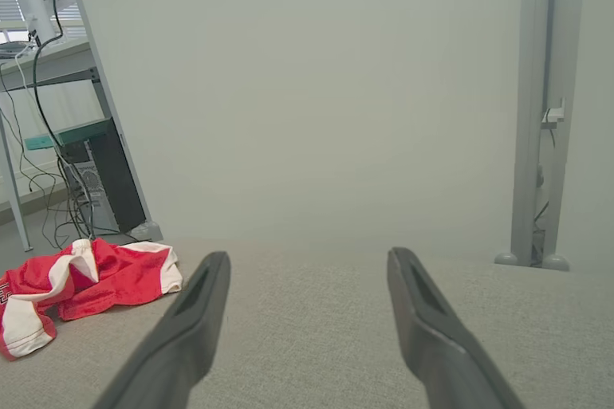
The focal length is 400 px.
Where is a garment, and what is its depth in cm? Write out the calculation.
Pixel: (96, 276)
Endpoints: (63, 250), (90, 314)
Size in pixels = √((90 - 63)² + (314 - 250)²) = 69 px
True size ≈ 8.4 cm
Depth = focal length · true size / size in pixels = 400 · 8.4 / 69 = 48.7 cm
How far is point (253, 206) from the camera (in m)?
0.957
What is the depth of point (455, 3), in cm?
59.2
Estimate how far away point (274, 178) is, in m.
0.893
